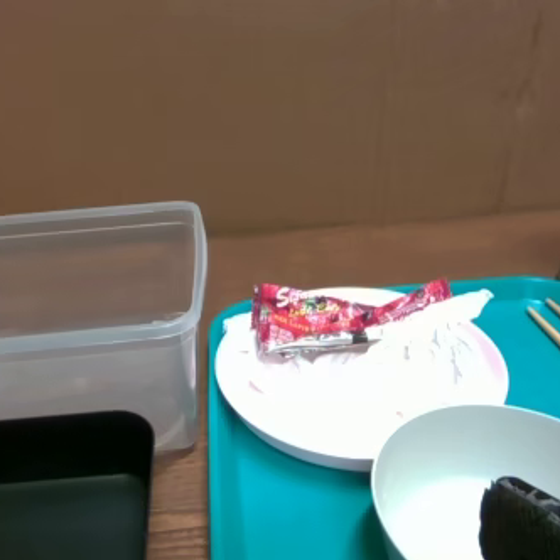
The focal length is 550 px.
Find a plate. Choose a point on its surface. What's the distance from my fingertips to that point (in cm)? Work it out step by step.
Where the fingertips would meet: pixel (217, 499), depth ~ 9.5 cm
Plate: pixel (331, 420), depth ~ 32.3 cm
Forward = object depth - fingertip depth = 32.3 - 9.5 = 22.8 cm
Right of the fingertips ~ 6.5 cm
Down from the fingertips ~ 3.4 cm
Distance = sqrt(forward**2 + right**2 + down**2) = sqrt(22.8**2 + 6.5**2 + 3.4**2) = 24.0 cm
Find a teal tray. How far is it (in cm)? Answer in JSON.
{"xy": [297, 550], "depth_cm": 26.8}
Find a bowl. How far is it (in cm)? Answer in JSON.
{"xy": [463, 446], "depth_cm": 27.6}
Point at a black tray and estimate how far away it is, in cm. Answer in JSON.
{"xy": [49, 473], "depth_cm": 31.4}
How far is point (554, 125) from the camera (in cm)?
56.8
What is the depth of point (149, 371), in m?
0.290
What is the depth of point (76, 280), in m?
0.456
